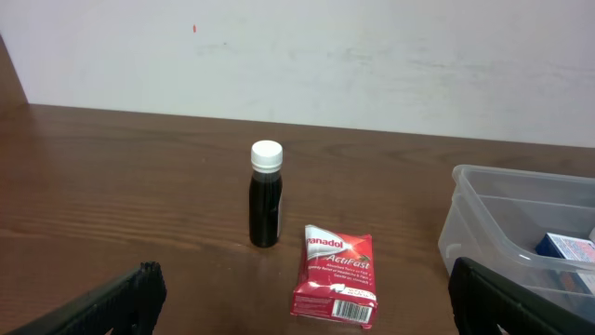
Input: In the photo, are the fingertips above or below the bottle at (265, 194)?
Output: below
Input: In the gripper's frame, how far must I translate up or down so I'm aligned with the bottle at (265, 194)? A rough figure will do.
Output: down: 3 in
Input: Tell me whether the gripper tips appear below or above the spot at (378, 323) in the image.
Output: above
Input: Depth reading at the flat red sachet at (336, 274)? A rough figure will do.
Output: 10 in
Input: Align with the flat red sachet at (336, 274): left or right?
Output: right
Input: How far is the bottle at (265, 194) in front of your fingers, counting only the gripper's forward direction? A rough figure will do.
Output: 7 in
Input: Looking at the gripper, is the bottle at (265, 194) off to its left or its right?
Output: left
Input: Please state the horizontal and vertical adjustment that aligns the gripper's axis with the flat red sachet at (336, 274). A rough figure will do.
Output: right: 1 in, down: 5 in
